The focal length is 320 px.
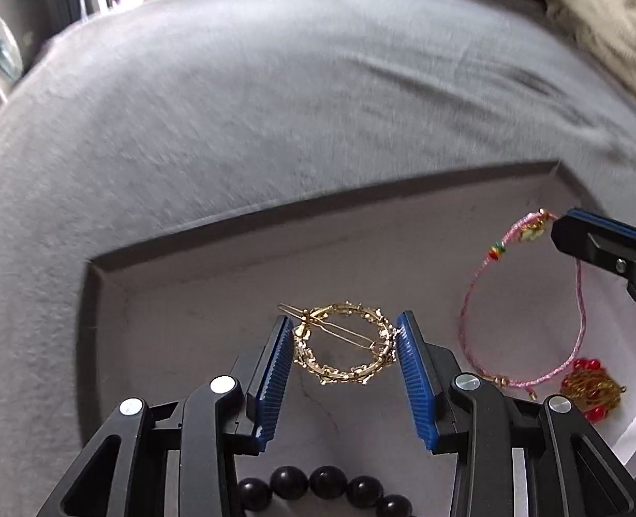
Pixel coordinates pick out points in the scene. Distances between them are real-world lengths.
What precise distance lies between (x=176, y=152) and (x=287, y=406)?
182 millimetres

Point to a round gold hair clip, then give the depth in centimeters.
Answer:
(345, 342), 13.7 centimeters

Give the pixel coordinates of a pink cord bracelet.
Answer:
(522, 317)

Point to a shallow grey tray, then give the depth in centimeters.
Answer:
(150, 266), 13.2 centimeters

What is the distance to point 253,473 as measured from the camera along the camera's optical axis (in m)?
0.107

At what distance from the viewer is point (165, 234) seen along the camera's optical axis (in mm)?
127

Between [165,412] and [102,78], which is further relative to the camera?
[102,78]

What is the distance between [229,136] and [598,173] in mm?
344

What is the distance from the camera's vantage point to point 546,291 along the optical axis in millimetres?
154

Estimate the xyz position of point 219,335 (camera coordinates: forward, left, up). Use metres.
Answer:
(0.138, 0.045, -0.035)

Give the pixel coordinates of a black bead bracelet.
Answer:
[348, 488]

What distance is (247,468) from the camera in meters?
0.109

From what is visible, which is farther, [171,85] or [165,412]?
[171,85]

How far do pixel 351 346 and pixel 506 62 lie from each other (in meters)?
0.449

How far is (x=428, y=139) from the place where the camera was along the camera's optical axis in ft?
0.738

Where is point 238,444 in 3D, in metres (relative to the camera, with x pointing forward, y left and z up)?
(0.067, 0.020, -0.046)

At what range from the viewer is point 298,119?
22.8 centimetres

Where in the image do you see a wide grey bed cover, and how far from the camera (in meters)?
(295, 100), 0.242 meters

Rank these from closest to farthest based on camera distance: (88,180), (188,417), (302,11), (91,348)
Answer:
1. (188,417)
2. (91,348)
3. (88,180)
4. (302,11)

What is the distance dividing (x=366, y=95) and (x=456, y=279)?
185mm

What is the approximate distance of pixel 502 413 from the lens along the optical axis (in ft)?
0.197

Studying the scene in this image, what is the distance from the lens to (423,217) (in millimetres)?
170
